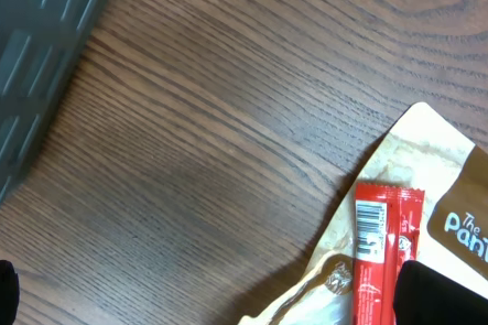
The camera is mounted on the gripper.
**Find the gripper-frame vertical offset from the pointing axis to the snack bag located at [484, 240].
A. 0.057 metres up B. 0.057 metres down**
B

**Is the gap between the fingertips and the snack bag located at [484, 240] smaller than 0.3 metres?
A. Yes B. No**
A

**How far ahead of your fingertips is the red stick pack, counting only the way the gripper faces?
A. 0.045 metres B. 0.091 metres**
B

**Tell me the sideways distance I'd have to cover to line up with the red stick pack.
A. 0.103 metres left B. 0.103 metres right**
B

